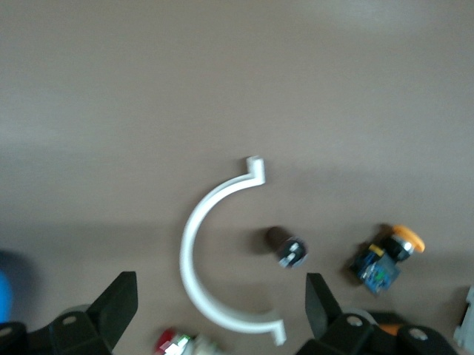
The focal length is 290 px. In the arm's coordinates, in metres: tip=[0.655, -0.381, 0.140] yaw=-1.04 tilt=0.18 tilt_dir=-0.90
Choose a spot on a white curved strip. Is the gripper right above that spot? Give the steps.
White curved strip: at (238, 321)
Going straight down, the gripper lands at: (205, 233)
Gap right in the picture: about 0.029 m
Gap up in the picture: about -0.089 m
Picture right, in the arm's axes = (cos(yaw), sin(yaw)) = (cos(-1.04), sin(-1.04)) = (0.506, -0.862)
Picture up, in the arm's axes = (-sin(yaw), cos(yaw)) = (0.862, 0.506)
Move = gap right * picture right + gap up * picture up = 0.029 * (0.506, -0.862) + (-0.089) * (0.862, 0.506) = (-0.062, -0.070) m
Goal = tip + move = (0.655, -0.381) + (-0.062, -0.070) = (0.593, -0.451) m
Length of the move = sqrt((-0.062)^2 + (-0.070)^2) = 0.094 m
Lined up (within 0.02 m)? 0.094 >= 0.02, so no
